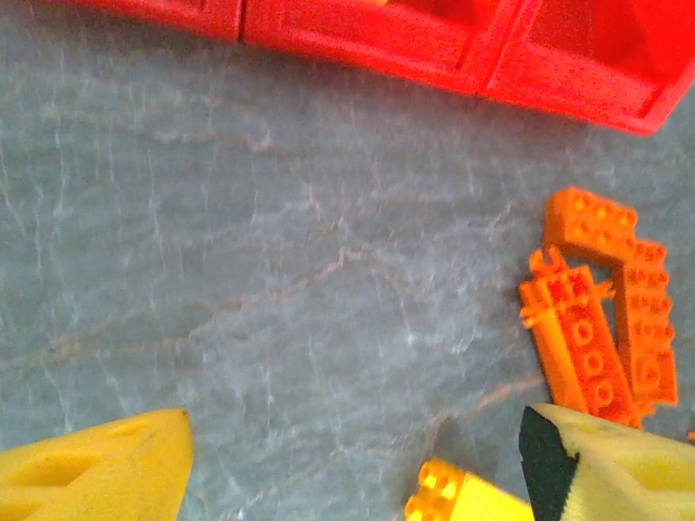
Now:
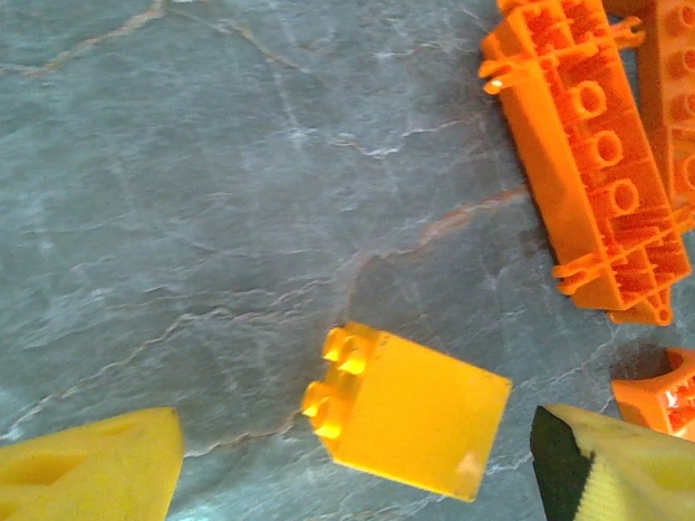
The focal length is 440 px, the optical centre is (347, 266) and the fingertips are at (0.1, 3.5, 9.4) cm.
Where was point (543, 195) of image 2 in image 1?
[554, 384]
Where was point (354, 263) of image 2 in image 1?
[437, 420]
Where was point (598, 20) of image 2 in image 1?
[588, 284]
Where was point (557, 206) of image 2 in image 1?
[562, 393]
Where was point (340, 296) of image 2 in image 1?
[428, 441]
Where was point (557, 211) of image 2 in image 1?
[562, 396]
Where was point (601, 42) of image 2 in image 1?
[590, 296]
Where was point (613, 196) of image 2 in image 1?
[597, 393]
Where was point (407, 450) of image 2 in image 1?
out of view
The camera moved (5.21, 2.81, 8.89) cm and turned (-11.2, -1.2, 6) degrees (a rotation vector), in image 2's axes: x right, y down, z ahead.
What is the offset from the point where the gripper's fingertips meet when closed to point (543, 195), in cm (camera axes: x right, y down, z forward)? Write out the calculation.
Same point in image 1: (554, 384)
Lens distortion: small
Without the rotation = (554, 384) rotated by (11.2, 1.2, -6) degrees = (566, 274)
Parallax in y = 274 - 195 = 79 px
Pixels from centre = 274 - 266 = 8 px
Depth = (focal length · move down - pixels from centre · move ahead) / parallax = (440 · 2.81 - 8 · 8.89) / 79 = (1236.4 - 71.12) / 79 = 1165.28 / 79 = 14.8 cm
Right of the camera = (x - centre x) · depth / focal length = (543 - 347) · 14.8 / 440 = 6.6 cm
Down from the camera = (y - centre y) · depth / focal length = (195 - 266) · 14.8 / 440 = -2.4 cm
From the fingertips = (right, down, depth) - fingertips = (6.6, -2.4, 14.8) - (0.1, 3.5, 9.4) = (6.5, -5.9, 5.4) cm
If I closed now, would that point be between the fingertips? no
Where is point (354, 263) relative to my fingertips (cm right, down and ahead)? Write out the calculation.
Same point in image 1: (437, 420)
Lens distortion: small
Without the rotation = (437, 420) rotated by (11.2, 1.2, -6) degrees = (453, 319)
Parallax in x = 453 - 354 = 99 px
Pixels from centre = 453 - 347 = 106 px
Depth = (focal length · move right - pixels from centre · move ahead) / parallax = (440 · 5.21 - 106 · 8.89) / 99 = (2292.4 - 942.34) / 99 = 1350.06 / 99 = 13.6 cm
Right of the camera = (x - centre x) · depth / focal length = (354 - 347) · 13.6 / 440 = 0.2 cm
Down from the camera = (y - centre y) · depth / focal length = (263 - 266) · 13.6 / 440 = -0.1 cm
From the fingertips = (right, down, depth) - fingertips = (0.2, -0.1, 13.6) - (0.1, 3.5, 9.4) = (0.1, -3.6, 4.2) cm
If I closed now, would that point be between the fingertips? no
